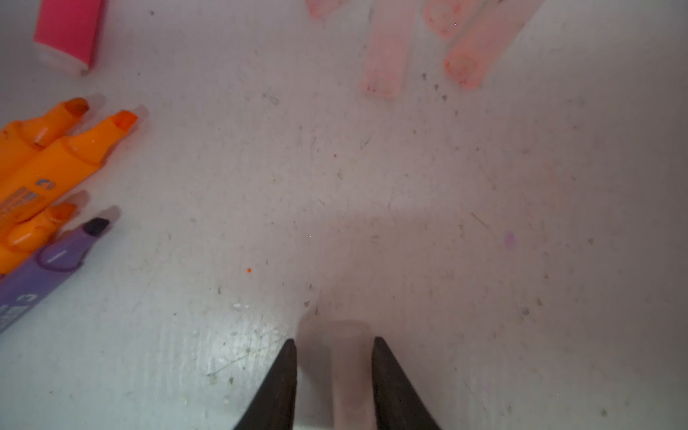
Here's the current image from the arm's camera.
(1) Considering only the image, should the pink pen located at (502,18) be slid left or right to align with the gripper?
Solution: left
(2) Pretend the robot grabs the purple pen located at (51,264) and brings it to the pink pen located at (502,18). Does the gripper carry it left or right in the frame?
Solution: right
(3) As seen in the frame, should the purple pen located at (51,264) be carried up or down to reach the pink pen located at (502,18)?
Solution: up
